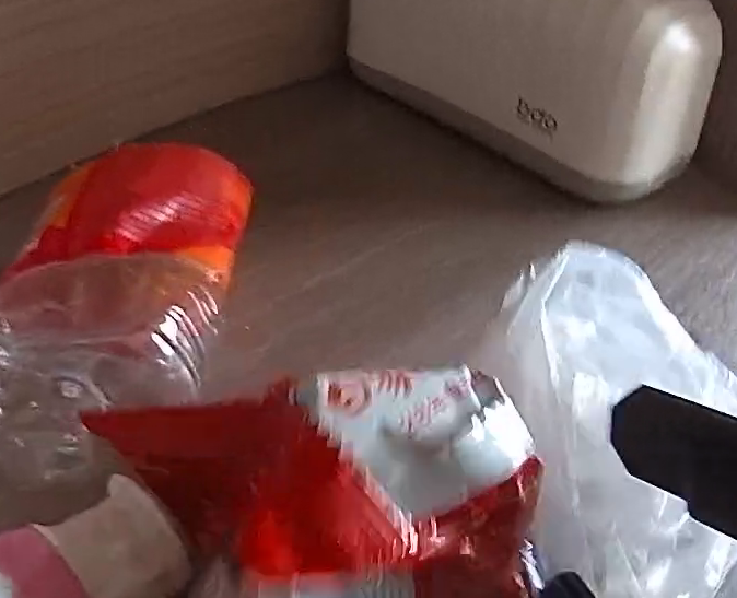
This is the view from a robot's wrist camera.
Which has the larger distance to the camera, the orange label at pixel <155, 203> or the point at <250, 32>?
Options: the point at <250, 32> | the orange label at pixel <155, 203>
the point at <250, 32>
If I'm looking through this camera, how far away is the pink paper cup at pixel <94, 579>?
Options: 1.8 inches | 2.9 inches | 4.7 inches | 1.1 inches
4.7 inches
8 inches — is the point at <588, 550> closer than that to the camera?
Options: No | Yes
Yes
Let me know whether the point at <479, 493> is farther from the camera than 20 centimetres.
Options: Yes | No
No
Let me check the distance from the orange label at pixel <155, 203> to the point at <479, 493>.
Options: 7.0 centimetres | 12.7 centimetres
12.7 centimetres
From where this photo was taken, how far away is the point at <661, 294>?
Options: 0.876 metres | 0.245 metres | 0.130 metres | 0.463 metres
0.245 metres
